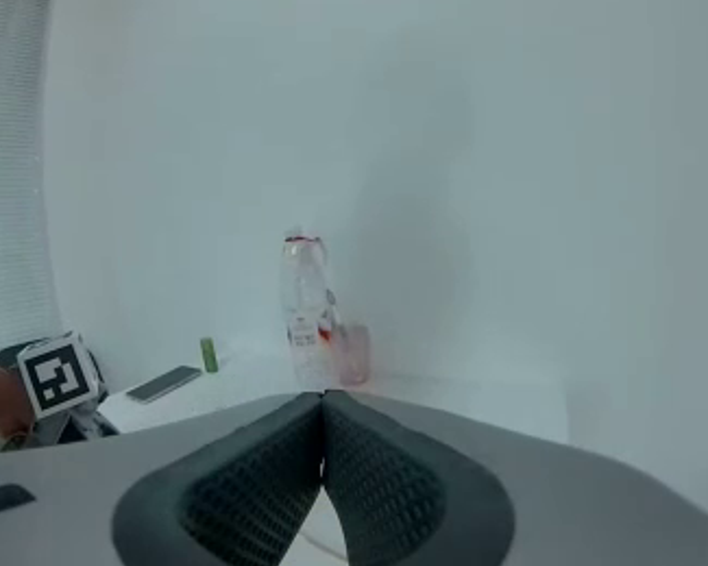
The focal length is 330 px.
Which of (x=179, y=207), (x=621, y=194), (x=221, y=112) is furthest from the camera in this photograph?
(x=179, y=207)

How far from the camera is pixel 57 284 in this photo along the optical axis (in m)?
1.046

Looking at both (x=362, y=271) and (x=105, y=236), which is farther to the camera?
(x=105, y=236)

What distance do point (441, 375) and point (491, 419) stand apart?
0.147 meters

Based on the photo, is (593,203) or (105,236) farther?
(105,236)

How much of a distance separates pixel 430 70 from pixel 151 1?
3.674 feet

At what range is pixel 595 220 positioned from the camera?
0.415m

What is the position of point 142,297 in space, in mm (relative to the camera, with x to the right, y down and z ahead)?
(-695, 66, 975)

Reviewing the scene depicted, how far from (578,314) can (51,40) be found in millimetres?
2007

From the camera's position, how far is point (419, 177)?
1.721 ft

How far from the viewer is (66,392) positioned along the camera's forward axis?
0.245 meters

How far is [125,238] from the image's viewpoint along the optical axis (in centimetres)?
98.6

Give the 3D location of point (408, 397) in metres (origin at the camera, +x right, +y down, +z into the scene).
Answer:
(0.092, 0.195, 0.555)

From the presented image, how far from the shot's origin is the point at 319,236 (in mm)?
645

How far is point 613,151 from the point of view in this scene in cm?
37.8

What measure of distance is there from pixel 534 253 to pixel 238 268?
2.060 ft

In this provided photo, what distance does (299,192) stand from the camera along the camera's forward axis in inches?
25.39

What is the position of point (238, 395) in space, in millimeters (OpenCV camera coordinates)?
(-228, 232, 639)

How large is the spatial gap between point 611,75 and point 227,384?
882 millimetres

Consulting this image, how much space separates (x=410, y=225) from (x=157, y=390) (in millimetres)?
631

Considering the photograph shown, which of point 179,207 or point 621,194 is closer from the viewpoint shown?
point 621,194

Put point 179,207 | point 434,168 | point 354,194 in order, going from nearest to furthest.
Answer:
point 434,168 → point 354,194 → point 179,207

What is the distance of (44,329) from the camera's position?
40.08 inches
